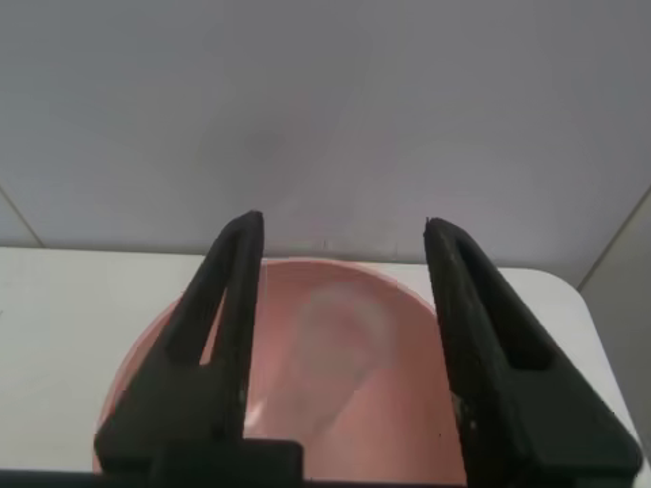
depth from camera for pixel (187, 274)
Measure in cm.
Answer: Around 30.4 cm.
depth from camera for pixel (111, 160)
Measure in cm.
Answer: Around 26.0 cm.
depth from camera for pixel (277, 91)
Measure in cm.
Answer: Around 22.0 cm.
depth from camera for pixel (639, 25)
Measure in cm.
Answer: Around 18.9 cm.
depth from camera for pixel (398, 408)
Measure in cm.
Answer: Around 21.7 cm.
